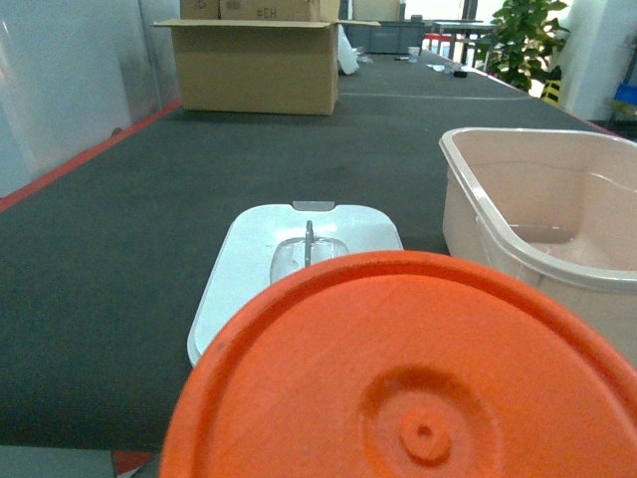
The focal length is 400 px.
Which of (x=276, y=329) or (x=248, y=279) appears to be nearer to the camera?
(x=276, y=329)

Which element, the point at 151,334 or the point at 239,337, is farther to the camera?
the point at 151,334

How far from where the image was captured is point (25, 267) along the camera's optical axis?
0.504 meters

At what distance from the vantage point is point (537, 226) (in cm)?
55.6

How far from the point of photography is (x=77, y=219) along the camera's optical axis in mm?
618

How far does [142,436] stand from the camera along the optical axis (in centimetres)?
32.8

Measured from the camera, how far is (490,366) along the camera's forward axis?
81 millimetres

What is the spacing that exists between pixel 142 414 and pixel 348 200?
457mm

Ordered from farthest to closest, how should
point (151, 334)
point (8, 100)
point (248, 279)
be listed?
point (8, 100), point (248, 279), point (151, 334)

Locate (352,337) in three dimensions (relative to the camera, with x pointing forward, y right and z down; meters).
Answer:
(0.086, 0.006, 0.019)

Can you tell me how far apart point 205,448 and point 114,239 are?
0.572 metres

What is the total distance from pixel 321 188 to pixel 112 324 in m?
0.425

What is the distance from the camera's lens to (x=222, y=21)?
3.437ft

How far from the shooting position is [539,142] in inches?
20.23

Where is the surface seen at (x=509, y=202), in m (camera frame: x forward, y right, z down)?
(0.548, 0.251, -0.062)

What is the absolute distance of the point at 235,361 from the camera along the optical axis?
82 mm

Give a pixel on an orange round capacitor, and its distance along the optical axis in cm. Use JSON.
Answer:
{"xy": [419, 378], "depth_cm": 8.0}
